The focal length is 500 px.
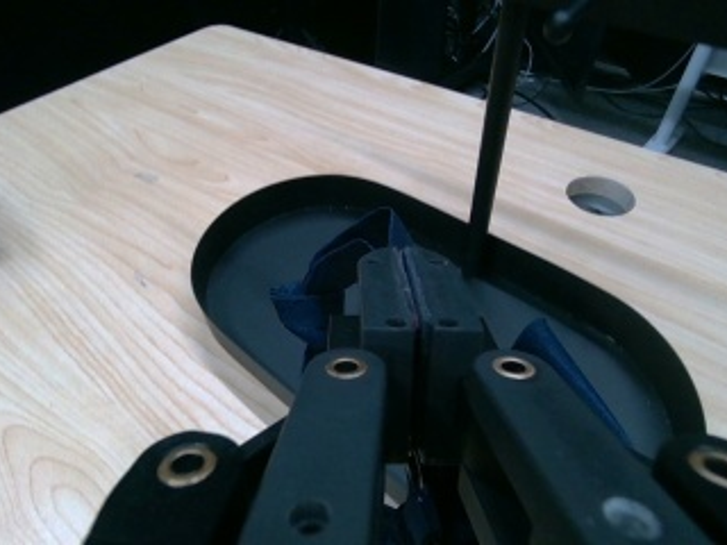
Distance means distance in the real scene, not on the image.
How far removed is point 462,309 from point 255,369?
0.198 meters

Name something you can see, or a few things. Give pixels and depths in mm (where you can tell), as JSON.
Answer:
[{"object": "thin black post", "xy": [491, 126], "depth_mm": 228}, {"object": "dark blue cloth", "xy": [335, 273]}]

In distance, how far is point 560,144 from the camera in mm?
427

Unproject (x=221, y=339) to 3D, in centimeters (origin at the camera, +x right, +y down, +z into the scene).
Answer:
(-8.0, 3.8, 27.8)

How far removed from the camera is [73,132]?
478mm

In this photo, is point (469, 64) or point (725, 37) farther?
point (469, 64)

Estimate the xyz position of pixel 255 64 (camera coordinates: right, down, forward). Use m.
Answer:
(-0.124, -0.239, 0.565)

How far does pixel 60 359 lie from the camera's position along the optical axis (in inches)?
11.44

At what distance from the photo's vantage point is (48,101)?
1.727 feet

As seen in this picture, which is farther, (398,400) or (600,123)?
(600,123)

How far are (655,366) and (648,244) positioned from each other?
0.383 feet

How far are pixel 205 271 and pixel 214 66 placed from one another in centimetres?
34.7

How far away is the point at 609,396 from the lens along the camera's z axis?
0.257m

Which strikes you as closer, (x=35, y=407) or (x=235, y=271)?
(x=35, y=407)

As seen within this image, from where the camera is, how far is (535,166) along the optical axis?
1.330 feet

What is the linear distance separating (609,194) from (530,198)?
0.205 feet

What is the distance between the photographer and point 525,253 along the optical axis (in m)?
0.289

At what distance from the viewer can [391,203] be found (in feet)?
1.128
